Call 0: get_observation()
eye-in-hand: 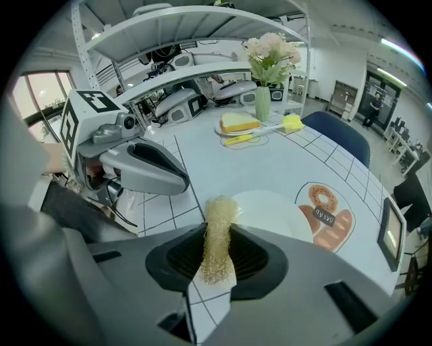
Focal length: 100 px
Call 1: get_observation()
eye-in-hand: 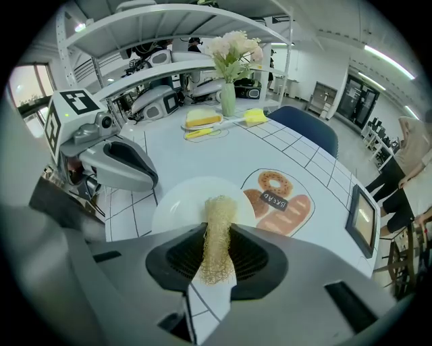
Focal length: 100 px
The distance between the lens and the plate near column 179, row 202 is 16 centimetres.
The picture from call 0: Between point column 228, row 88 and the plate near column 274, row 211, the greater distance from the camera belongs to point column 228, row 88.
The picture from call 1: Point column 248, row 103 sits 97 centimetres from the camera.
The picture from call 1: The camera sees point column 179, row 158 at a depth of 24 centimetres.
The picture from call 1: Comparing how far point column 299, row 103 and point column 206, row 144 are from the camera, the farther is point column 299, row 103.
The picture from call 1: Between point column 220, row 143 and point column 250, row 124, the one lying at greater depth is point column 250, row 124.
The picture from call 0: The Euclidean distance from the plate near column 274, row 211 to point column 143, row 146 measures 21 centimetres.
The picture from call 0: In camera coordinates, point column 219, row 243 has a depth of 9 centimetres.
